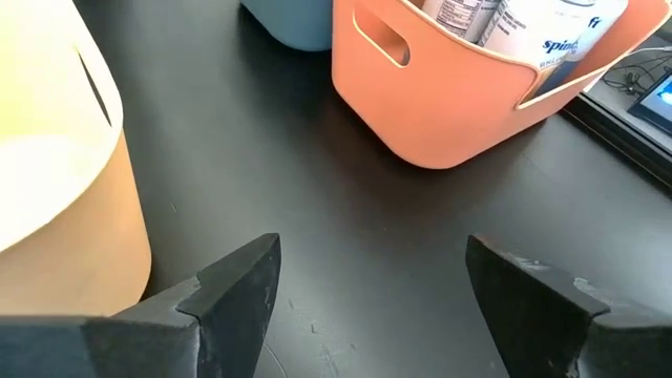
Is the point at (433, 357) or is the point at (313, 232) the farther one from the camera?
the point at (313, 232)
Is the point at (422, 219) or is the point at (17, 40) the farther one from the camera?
the point at (422, 219)
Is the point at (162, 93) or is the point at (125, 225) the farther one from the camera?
the point at (162, 93)
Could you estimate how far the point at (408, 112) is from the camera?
24.6 centimetres
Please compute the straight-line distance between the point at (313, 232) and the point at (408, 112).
10.9 centimetres
